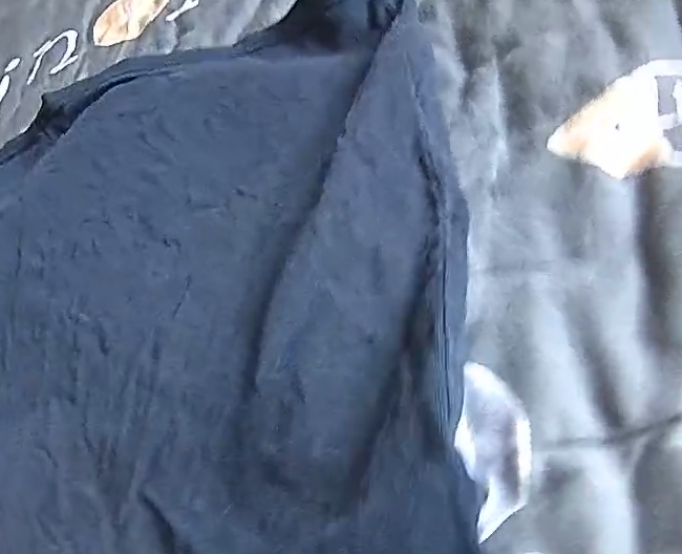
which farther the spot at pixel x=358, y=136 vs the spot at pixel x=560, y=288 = the spot at pixel x=358, y=136
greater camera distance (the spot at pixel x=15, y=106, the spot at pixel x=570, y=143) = the spot at pixel x=15, y=106
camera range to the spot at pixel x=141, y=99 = 37 cm
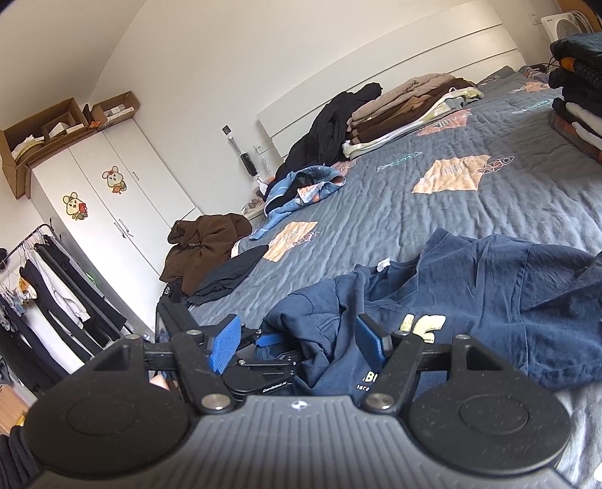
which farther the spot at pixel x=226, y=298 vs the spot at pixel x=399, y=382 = the spot at pixel x=226, y=298
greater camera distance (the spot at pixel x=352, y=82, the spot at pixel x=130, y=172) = the spot at pixel x=130, y=172
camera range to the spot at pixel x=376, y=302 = 38 cm
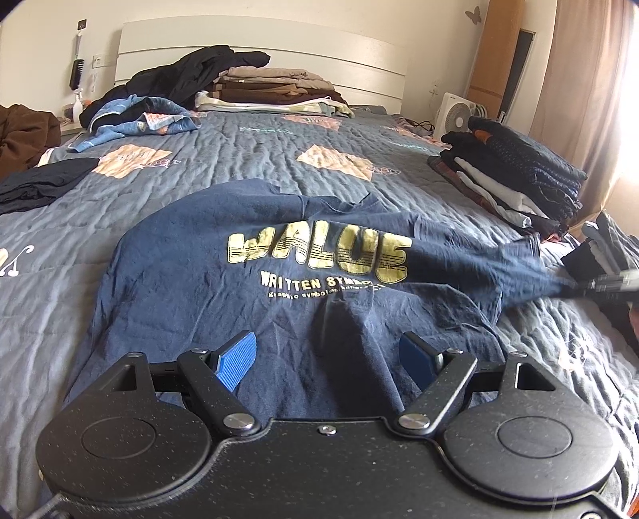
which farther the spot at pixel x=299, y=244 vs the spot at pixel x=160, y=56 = the spot at pixel x=160, y=56
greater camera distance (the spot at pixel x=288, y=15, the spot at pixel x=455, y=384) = the spot at pixel x=288, y=15
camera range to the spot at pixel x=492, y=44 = 135 cm
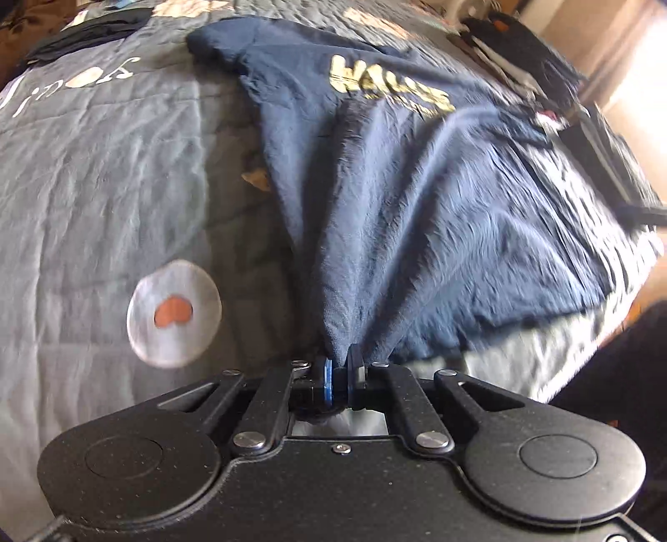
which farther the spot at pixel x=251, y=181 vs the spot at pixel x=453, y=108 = the spot at pixel x=453, y=108
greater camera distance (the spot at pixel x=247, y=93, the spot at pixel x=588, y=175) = the spot at pixel x=588, y=175
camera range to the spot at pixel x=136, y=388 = 15 cm
